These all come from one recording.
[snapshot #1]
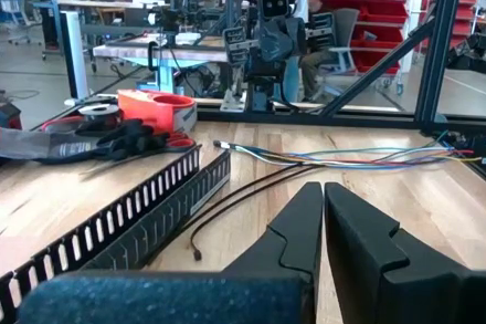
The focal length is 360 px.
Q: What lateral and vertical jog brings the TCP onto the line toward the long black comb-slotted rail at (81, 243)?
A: Aligning the claw with the long black comb-slotted rail at (81, 243) in the end effector's frame takes 19.7 cm left and 14.2 cm down.
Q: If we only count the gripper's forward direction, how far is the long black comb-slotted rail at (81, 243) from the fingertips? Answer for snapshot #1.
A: The forward distance from the fingertips along the tool axis to the long black comb-slotted rail at (81, 243) is 16.5 cm.
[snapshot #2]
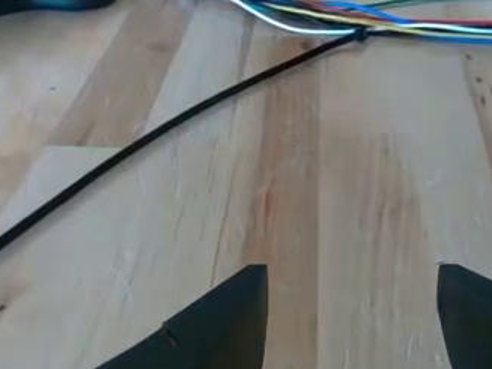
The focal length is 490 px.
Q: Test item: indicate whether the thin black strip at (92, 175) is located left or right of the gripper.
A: The lateral correction needed for the thin black strip at (92, 175) is to the left.
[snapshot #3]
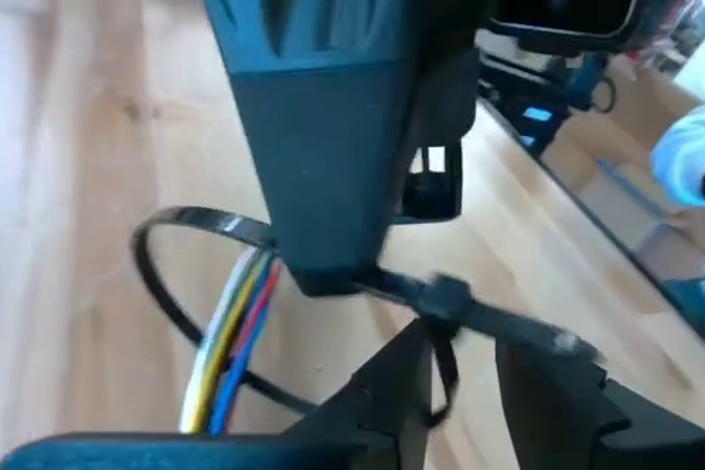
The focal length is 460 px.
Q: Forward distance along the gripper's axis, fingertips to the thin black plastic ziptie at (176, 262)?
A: Projected onto the approach axis, the distance from the fingertips to the thin black plastic ziptie at (176, 262) comes to 7.0 cm.
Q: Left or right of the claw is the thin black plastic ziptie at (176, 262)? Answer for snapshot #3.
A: Relative to my fingers, the thin black plastic ziptie at (176, 262) is on my left.
